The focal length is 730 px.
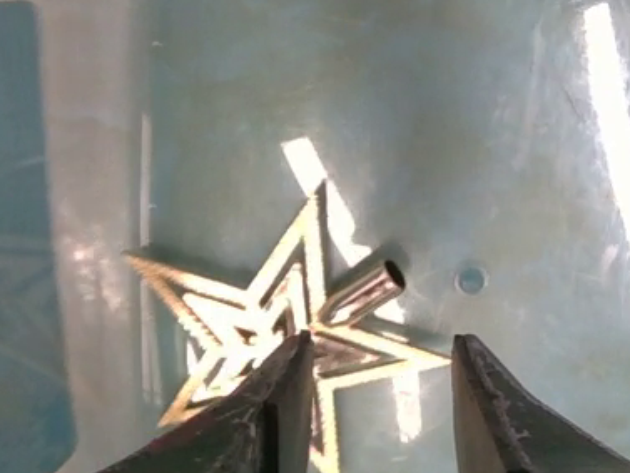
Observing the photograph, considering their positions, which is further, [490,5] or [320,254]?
[320,254]

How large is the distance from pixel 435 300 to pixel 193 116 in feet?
0.272

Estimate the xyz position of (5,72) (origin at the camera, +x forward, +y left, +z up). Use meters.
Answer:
(0.164, 0.066, 0.035)

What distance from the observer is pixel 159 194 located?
0.682 feet

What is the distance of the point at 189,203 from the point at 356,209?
1.85 inches

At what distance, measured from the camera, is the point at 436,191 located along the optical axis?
19.1cm

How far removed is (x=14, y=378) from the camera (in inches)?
7.33

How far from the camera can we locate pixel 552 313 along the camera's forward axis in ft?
0.643

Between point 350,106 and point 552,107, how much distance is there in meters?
0.052

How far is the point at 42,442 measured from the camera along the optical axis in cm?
20.1

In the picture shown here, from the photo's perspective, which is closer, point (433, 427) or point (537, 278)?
point (537, 278)

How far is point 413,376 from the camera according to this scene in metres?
0.212

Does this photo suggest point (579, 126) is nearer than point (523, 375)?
Yes

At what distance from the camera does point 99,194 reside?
0.212m

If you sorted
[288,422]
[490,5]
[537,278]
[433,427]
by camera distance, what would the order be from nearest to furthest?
1. [288,422]
2. [490,5]
3. [537,278]
4. [433,427]

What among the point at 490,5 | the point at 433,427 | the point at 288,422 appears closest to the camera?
the point at 288,422

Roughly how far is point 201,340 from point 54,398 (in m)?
0.041

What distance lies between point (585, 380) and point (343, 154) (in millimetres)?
95

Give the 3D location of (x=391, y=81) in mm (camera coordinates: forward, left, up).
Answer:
(183, -20, 39)

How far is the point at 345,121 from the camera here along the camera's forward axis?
190mm

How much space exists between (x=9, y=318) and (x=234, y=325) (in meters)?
0.057

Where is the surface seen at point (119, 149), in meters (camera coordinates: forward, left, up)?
(0.206, 0.052, 0.024)

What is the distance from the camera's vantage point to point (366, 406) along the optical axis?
21.8cm
